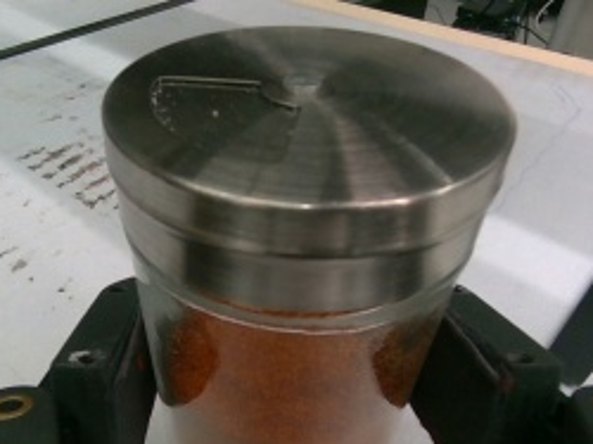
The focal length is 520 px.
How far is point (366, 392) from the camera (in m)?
0.060
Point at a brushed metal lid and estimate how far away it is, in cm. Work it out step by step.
Position in the image: (311, 141)
Edges: (112, 169), (501, 169)
Apparent size = 501 - 112 = 389 px
True size ≈ 3.4 cm
Depth = focal length * true size / apparent size = 520 * 3.4 / 389 = 4.5 cm
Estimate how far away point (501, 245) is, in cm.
19.4
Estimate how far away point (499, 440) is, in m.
0.070
